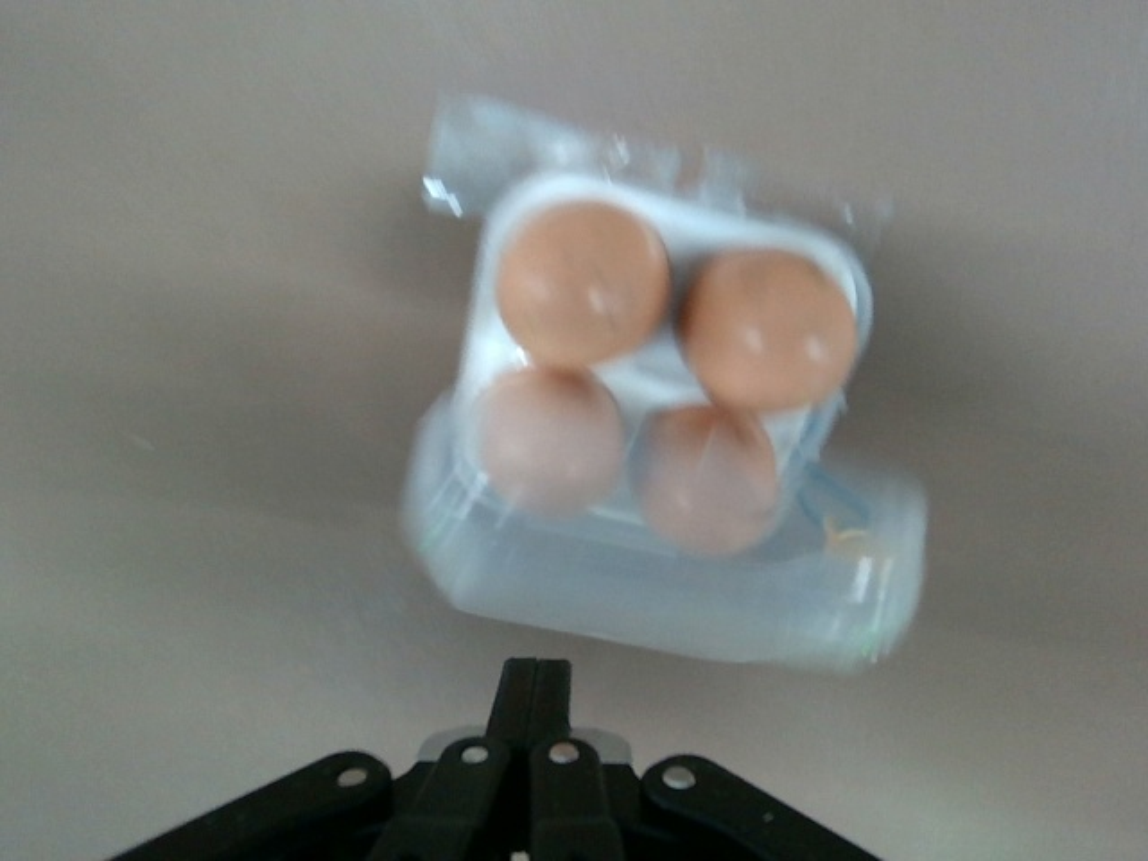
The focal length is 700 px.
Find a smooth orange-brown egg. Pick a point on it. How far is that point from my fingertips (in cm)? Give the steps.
Where the fingertips would meet: at (536, 701), depth ≈ 16.4 cm
Smooth orange-brown egg: at (551, 431), depth ≈ 18.7 cm
Forward = object depth - fingertip depth = 18.7 - 16.4 = 2.3 cm
Right of the fingertips ≈ 0.3 cm
Down from the fingertips ≈ -6.4 cm
Distance = √(forward² + right² + down²) = √(2.3² + 0.3² + (-6.4)²) = 6.8 cm
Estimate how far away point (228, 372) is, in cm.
22.5
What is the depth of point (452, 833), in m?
0.090
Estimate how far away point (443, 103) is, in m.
0.186
